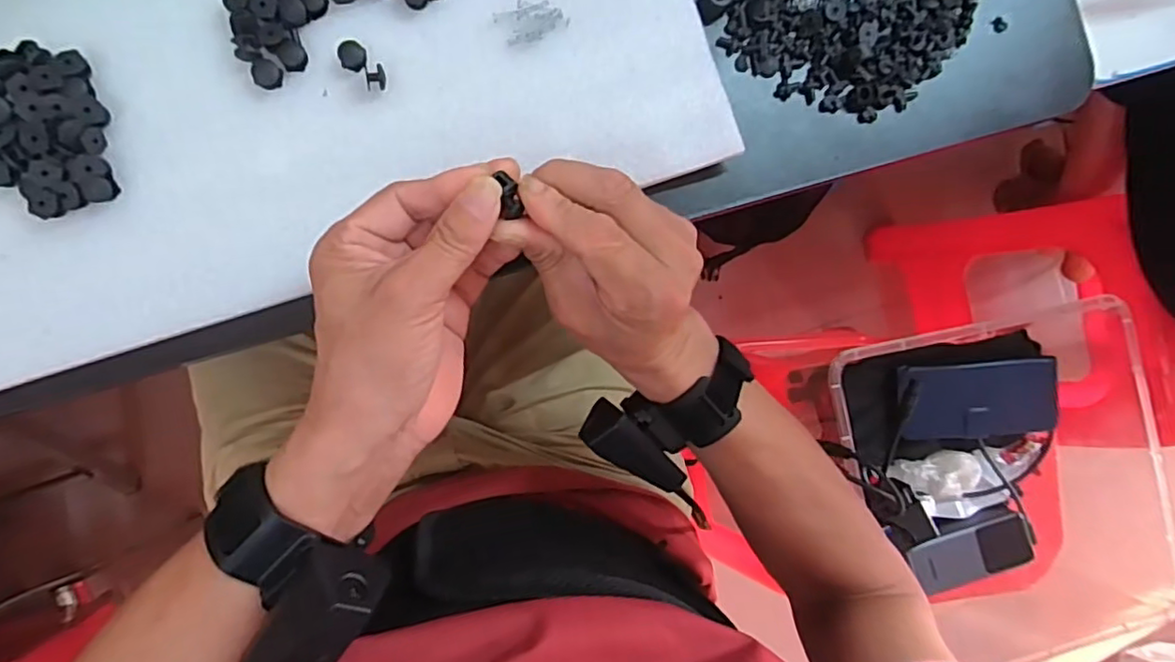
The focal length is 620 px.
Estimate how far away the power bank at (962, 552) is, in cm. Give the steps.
Edges: (911, 567), (1031, 526)
True size ≈ 13.1 cm
Size in pixels = √((1031 - 911)² + (567 - 526)²) = 127 px
Depth = focal length × true size / size in pixels = 620 × 13.1 / 127 = 64.0 cm
